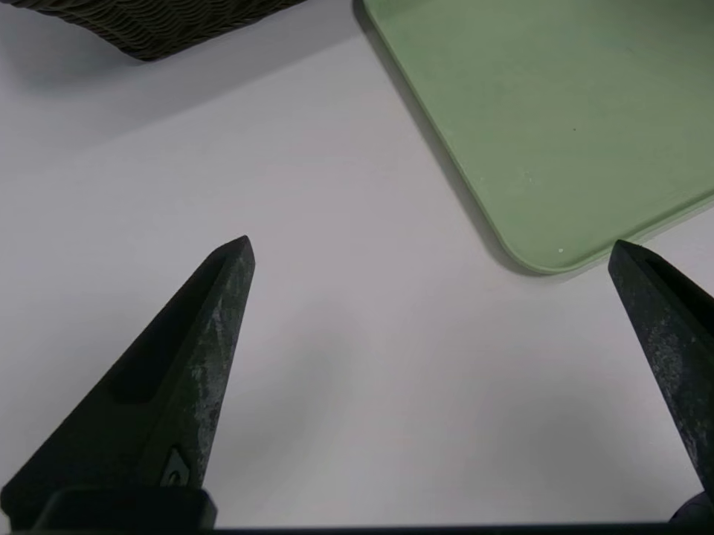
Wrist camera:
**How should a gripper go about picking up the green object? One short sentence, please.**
Grip it by its raised rim and keep it level while lifting.

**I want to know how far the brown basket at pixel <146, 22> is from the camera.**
32.1 cm

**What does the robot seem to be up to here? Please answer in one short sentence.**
The open gripper is hovering over a white table, perhaps about to move something, but it isn't holding anything and the exact task isn't clear.

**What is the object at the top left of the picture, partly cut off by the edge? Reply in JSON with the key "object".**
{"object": "dark woven basket"}

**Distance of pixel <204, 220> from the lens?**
32.5 cm

